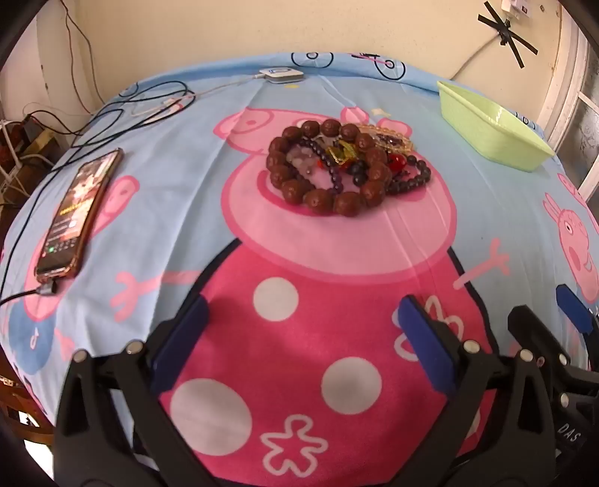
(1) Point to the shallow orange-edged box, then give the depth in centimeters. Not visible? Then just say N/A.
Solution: N/A
(2) Not the pixel distance, the real one: how far is the cartoon-print cloth located at column 169, row 180 from pixel column 268, row 224, in centimeters? Just the number. Not visible? Then just say N/A.
Solution: 10.4
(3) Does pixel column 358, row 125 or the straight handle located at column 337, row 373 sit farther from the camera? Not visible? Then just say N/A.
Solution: N/A
(4) What's the distance from my viewpoint to pixel column 396, row 305, in centimeters? Just the number.
Solution: 11.2
